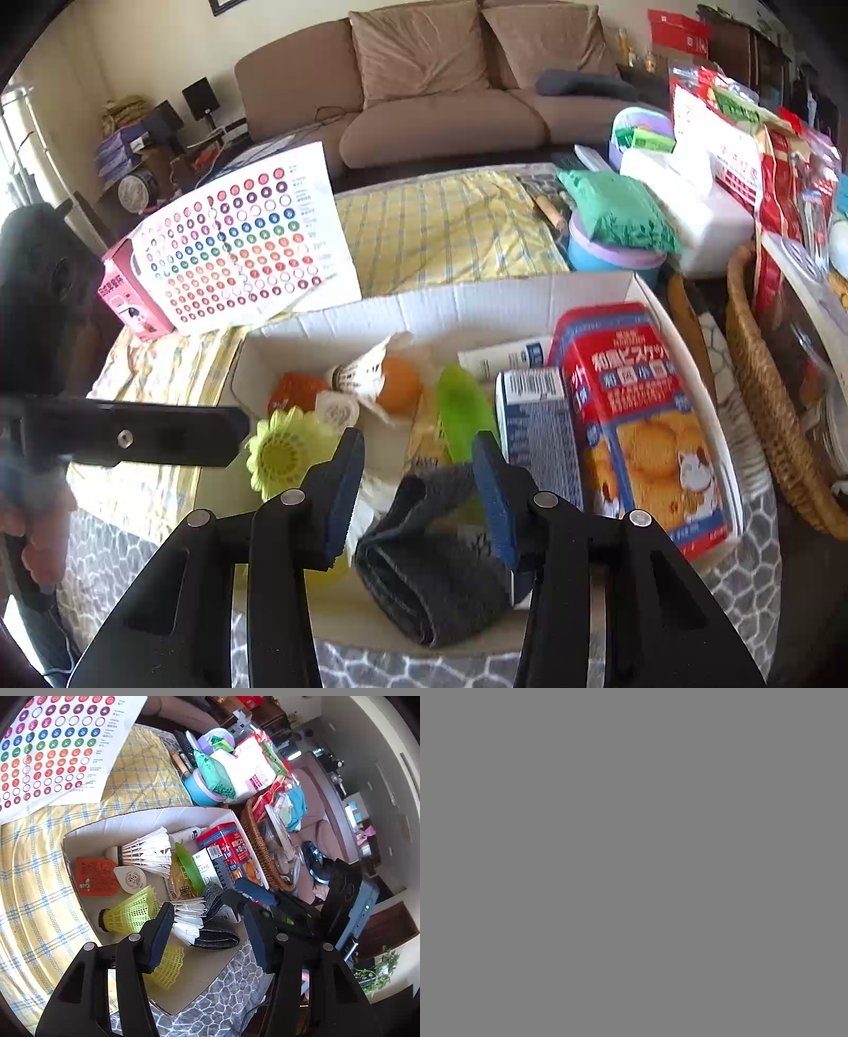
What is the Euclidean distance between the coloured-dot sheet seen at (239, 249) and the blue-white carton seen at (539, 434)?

~30.2 centimeters

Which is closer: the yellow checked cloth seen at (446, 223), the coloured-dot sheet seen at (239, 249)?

the coloured-dot sheet

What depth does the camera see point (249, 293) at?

~31.5 centimeters

